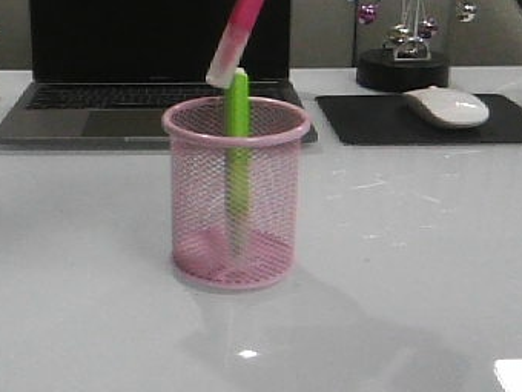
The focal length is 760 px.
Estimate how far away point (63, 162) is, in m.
0.688
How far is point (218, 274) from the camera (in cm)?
45.8
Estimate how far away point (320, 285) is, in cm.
47.3
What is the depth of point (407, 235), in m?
0.535
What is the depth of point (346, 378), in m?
0.385
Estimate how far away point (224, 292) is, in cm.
45.9
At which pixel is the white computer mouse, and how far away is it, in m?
(453, 108), 0.731 m
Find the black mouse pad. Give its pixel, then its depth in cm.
(422, 116), 73.8 cm
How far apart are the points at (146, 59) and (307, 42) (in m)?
0.337
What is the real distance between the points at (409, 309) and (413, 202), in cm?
16.4
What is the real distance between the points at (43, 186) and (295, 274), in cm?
24.4
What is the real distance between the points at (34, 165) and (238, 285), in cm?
28.4
